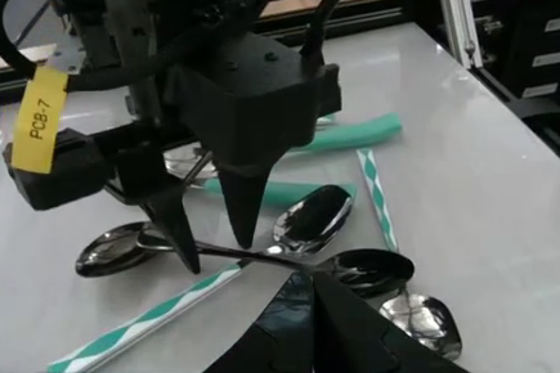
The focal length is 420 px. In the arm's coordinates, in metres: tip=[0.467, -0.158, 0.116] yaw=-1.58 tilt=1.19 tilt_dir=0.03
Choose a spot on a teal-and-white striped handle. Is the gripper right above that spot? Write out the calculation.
Teal-and-white striped handle: at (364, 153)
Going straight down, the gripper lands: below the picture
Error right in the picture ~ 0.053 m
Error up in the picture ~ 0.198 m
Picture right, in the arm's axes = (cos(yaw), sin(yaw)) = (cos(-1.58), sin(-1.58)) = (-0.009, -1.000)
Picture up, in the arm's axes = (-sin(yaw), cos(yaw)) = (1.000, -0.009)
Move = error right * picture right + error up * picture up = 0.053 * (-0.009, -1.000) + 0.198 * (1.000, -0.009) = (0.198, -0.055) m
Target = tip + move = (0.467, -0.158) + (0.198, -0.055) = (0.665, -0.213) m
Distance to move = sqrt(0.198**2 + (-0.055)**2) = 0.205 m
Lined up (within 0.02 m)? 0.205 >= 0.02, so no
